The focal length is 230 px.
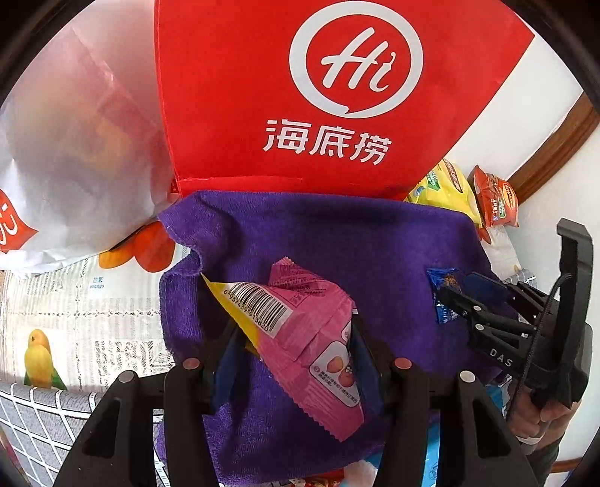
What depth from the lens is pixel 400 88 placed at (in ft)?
0.35

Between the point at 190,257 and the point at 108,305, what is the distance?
0.318 ft

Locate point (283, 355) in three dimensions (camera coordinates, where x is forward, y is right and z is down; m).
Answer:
(0.091, -0.005, 0.040)

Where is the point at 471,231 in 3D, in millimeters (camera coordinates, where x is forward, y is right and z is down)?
(245, 239, -39)

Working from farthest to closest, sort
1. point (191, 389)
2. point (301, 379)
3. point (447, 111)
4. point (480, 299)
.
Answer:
1. point (480, 299)
2. point (447, 111)
3. point (301, 379)
4. point (191, 389)

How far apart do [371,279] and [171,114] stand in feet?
0.67

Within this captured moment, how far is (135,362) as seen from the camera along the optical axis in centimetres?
13.1

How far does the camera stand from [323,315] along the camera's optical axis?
0.10 m

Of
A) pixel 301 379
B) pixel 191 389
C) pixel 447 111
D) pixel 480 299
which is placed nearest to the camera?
pixel 191 389

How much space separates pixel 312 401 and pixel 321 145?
6.17 inches

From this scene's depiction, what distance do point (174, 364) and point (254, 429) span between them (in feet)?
0.24

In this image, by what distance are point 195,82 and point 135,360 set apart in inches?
7.48

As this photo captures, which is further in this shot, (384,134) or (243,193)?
(243,193)

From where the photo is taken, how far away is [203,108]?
0.349ft

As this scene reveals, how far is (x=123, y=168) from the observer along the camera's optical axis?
0.401 ft

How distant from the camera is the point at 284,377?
8.8 cm

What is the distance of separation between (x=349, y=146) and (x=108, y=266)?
22.5 centimetres

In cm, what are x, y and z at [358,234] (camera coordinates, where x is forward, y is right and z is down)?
(21.7, 6.1, -2.4)

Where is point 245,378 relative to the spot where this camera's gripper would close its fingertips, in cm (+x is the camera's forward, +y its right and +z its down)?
(1.2, -3.4, 4.7)

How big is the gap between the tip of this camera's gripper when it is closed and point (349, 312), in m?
0.04

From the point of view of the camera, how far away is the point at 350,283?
19.7 cm

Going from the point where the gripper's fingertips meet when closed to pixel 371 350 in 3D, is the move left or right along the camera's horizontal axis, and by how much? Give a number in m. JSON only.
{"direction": "right", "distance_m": 0.029}

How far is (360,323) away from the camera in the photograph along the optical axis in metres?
0.10

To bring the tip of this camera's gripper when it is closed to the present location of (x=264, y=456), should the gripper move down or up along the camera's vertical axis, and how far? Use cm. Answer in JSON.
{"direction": "down", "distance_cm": 9.0}

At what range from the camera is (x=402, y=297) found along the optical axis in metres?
0.20

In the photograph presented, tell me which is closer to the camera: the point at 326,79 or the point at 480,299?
the point at 326,79
